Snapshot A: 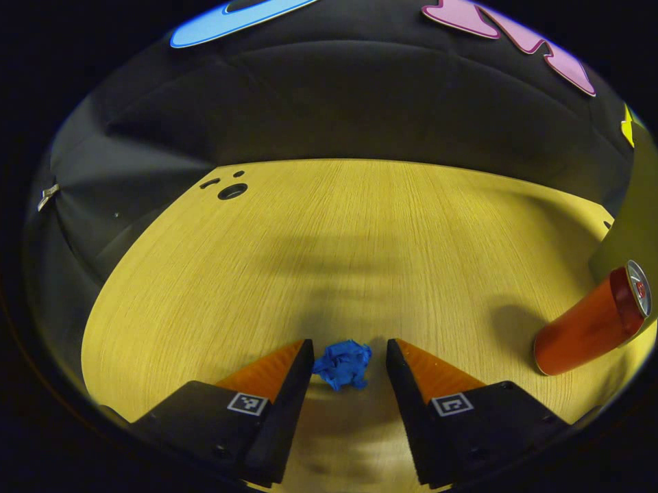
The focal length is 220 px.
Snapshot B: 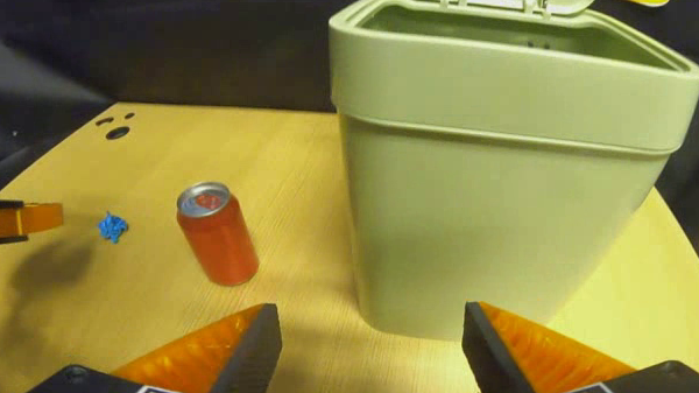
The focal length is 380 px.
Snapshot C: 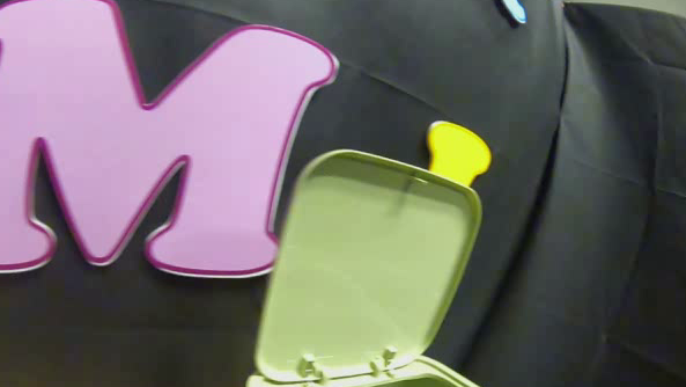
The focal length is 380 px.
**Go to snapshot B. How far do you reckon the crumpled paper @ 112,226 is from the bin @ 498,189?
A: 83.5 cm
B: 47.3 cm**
B: 47.3 cm

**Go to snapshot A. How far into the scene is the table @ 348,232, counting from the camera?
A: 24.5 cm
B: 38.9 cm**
A: 24.5 cm

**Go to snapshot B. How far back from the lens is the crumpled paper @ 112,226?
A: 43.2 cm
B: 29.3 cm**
A: 43.2 cm

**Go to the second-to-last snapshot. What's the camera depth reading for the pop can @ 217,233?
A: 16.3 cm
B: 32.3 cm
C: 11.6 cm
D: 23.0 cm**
B: 32.3 cm

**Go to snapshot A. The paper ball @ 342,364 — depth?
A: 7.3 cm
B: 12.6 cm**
B: 12.6 cm

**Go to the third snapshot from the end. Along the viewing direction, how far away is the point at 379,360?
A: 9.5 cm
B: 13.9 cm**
B: 13.9 cm

